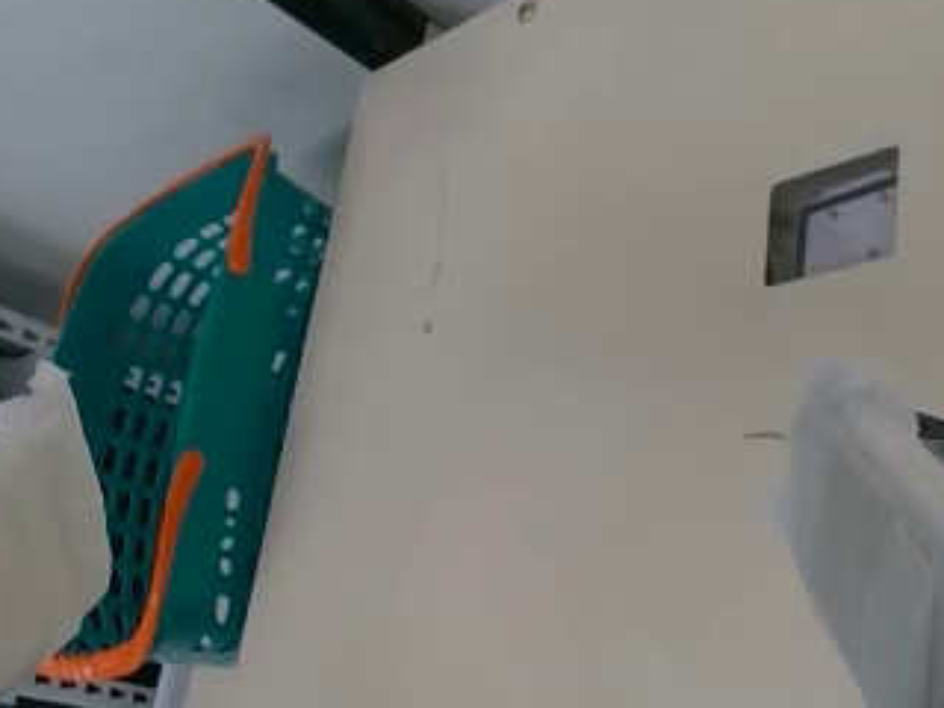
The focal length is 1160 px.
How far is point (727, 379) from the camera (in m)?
0.501
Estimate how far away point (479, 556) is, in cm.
57.9
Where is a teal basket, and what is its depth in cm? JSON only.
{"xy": [249, 258], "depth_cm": 75.4}
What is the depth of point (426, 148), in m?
0.727
